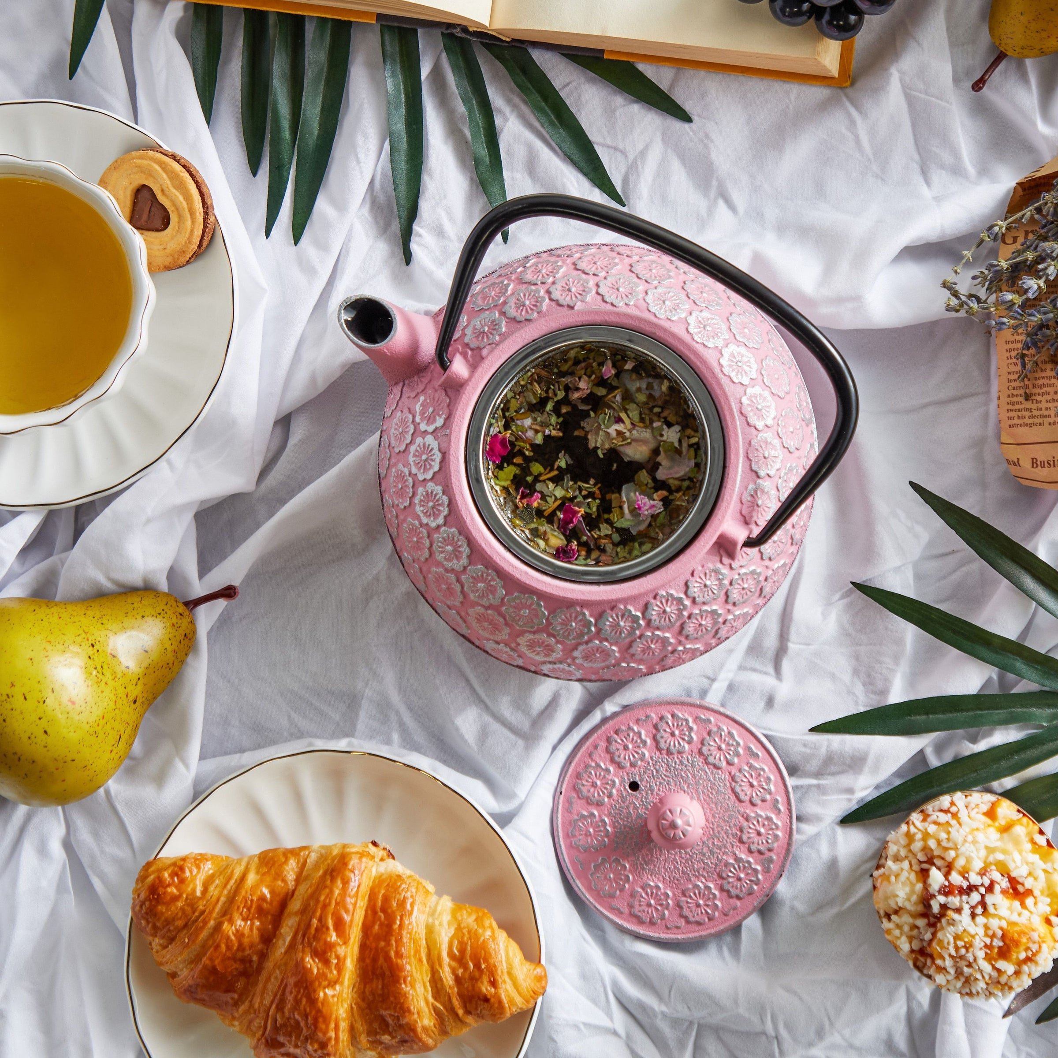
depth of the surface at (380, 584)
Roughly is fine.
The surface at (380, 584) appears at a camera distance of 59 cm.

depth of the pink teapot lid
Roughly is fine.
The pink teapot lid appears at a camera distance of 55 cm.

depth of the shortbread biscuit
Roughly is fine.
The shortbread biscuit appears at a camera distance of 52 cm.

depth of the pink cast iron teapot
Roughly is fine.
The pink cast iron teapot appears at a camera distance of 46 cm.

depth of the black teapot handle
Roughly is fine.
The black teapot handle appears at a camera distance of 42 cm.

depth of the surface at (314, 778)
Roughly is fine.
The surface at (314, 778) appears at a camera distance of 55 cm.

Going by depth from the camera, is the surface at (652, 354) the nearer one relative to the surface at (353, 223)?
Yes

